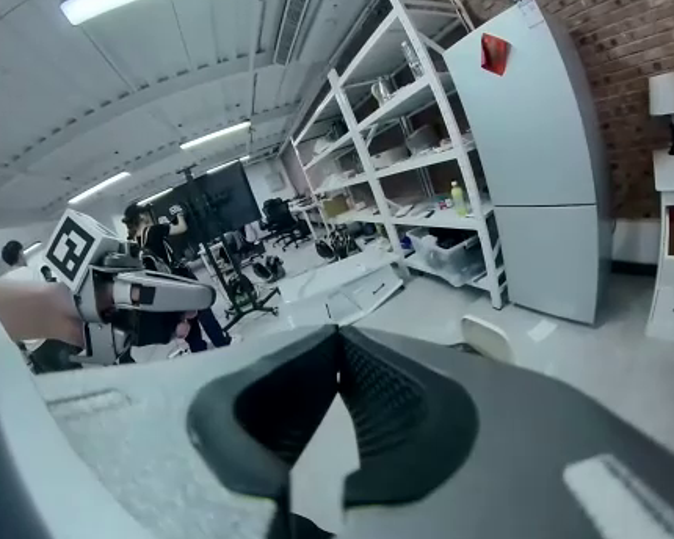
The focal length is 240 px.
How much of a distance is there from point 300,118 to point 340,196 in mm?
2082

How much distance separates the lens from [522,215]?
97.9 centimetres

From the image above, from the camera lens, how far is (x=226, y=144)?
4.417 meters

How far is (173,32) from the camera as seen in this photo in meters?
1.149

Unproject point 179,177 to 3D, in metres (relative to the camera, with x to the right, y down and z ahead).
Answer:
(-3.690, -1.960, 4.594)

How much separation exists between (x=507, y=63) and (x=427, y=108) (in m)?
1.228

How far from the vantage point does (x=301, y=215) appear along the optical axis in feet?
17.400

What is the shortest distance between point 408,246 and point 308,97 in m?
3.051

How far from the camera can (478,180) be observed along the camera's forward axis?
1676 millimetres

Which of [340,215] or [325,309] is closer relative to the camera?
[325,309]

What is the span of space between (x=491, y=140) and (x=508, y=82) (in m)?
0.287

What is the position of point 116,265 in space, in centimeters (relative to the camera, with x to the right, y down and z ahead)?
(-25.1, 0.9, 21.8)

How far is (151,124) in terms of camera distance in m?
2.526

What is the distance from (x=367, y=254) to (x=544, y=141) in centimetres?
169.8

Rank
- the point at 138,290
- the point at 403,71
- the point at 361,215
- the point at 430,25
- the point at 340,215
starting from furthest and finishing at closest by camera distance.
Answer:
the point at 340,215 > the point at 361,215 > the point at 403,71 > the point at 430,25 > the point at 138,290

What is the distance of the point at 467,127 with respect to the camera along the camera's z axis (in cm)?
149.3

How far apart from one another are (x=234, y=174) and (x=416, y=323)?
2.294 meters

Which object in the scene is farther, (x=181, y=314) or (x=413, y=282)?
(x=413, y=282)

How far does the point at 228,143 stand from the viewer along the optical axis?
439.4 centimetres

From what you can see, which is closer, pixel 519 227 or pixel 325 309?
pixel 519 227

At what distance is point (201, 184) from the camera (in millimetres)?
2244

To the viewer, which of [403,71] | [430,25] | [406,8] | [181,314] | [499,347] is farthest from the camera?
[403,71]

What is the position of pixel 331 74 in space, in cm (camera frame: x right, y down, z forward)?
(-4.7, -163.7, 157.1)
